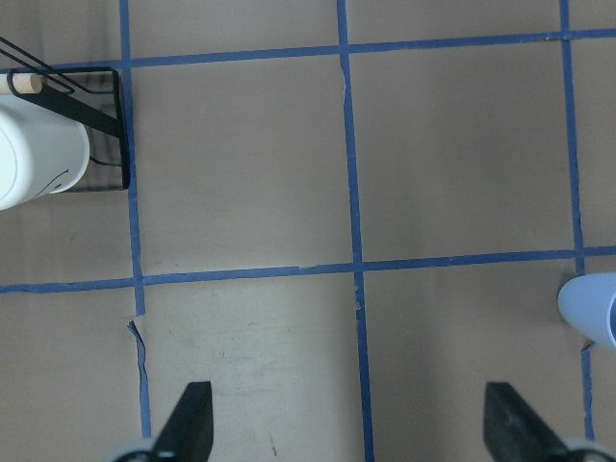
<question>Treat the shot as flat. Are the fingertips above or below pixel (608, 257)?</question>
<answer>In the shot, the fingertips are below pixel (608, 257).</answer>
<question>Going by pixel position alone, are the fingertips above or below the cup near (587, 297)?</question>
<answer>The fingertips appear below the cup near (587, 297) in the photo.</answer>
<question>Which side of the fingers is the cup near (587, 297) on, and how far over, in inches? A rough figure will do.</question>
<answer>Looks like 10in right.</answer>
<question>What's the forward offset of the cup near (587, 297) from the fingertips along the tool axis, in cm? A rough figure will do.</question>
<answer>26cm.</answer>
